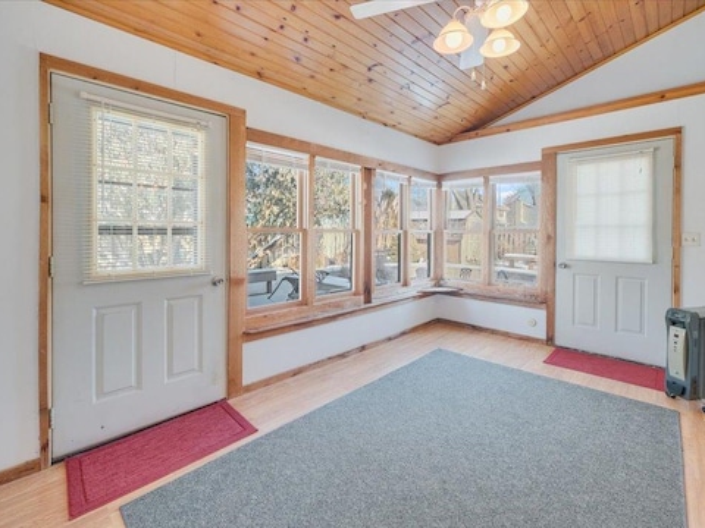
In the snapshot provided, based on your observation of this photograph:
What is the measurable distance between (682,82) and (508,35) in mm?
2629

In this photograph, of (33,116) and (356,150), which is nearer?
(33,116)

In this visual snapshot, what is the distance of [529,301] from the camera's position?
4.31 m

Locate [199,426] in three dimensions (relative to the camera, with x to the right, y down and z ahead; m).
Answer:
(-1.04, 1.10, 2.54)

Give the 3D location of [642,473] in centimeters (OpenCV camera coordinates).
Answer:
(159, 114, 194)

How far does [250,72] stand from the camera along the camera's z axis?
2969 millimetres

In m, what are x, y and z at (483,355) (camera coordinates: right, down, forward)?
(1.41, 0.98, 3.86)

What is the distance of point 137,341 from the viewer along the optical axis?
2474mm

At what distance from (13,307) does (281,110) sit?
2.31 meters

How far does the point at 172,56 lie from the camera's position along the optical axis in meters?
2.58

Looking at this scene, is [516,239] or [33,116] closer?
[33,116]

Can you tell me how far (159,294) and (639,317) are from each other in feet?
14.1

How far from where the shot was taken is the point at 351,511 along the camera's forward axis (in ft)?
5.69

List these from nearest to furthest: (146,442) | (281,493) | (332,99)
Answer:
(281,493) < (146,442) < (332,99)

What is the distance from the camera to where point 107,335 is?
7.73ft

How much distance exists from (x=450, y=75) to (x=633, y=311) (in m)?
3.00

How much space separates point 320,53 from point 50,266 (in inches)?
93.4

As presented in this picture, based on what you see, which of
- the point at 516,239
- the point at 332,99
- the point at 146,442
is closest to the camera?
the point at 146,442

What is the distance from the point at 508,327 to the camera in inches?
177

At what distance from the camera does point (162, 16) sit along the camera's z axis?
2363 mm

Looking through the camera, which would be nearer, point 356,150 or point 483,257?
point 356,150

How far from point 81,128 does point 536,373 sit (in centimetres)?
395

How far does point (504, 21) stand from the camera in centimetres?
187
